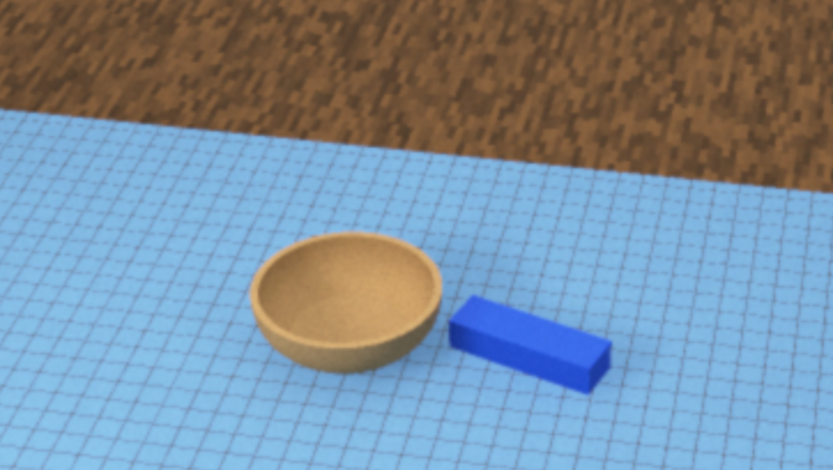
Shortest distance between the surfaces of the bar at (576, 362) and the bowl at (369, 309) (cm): 0.7cm
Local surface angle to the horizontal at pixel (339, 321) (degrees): 0 degrees
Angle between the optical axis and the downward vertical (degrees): 54 degrees
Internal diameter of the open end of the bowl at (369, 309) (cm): 10.1cm
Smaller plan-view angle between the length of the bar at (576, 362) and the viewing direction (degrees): 57 degrees
